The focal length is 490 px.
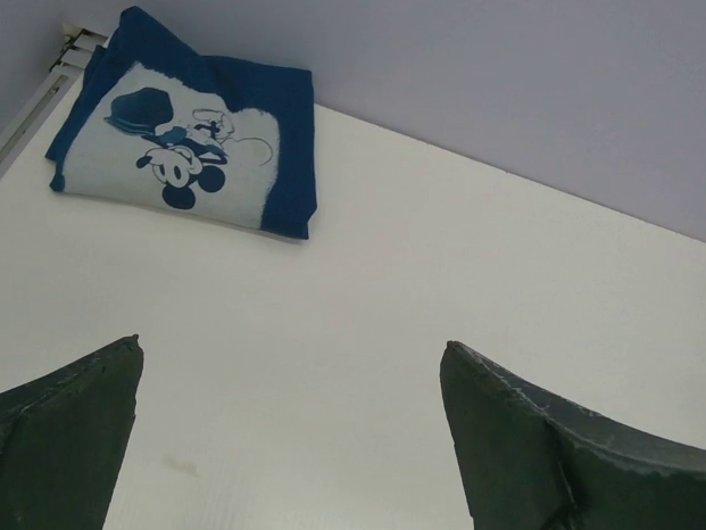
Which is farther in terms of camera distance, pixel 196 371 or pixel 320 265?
pixel 320 265

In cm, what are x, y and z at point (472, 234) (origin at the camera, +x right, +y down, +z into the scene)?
(12.7, -3.2, 53.6)

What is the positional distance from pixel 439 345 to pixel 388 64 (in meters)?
0.294

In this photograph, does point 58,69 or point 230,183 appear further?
point 58,69

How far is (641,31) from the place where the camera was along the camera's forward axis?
451 millimetres

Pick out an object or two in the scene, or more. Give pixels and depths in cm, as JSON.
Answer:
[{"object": "folded navy tee", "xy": [193, 152], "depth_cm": 43.4}]

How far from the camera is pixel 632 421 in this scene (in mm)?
477

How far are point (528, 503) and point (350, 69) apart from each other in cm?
50.9

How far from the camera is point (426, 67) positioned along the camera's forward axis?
51.4 centimetres

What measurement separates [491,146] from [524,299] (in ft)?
0.615

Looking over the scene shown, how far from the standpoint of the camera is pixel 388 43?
0.500 metres

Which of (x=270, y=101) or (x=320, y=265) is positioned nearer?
(x=320, y=265)

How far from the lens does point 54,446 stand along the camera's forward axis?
0.091m

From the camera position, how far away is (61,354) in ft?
1.157

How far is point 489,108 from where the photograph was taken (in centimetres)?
54.0

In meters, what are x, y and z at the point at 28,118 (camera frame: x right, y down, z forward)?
(-0.329, -0.148, 0.470)

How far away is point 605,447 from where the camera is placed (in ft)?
0.247

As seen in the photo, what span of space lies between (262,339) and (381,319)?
0.368 feet
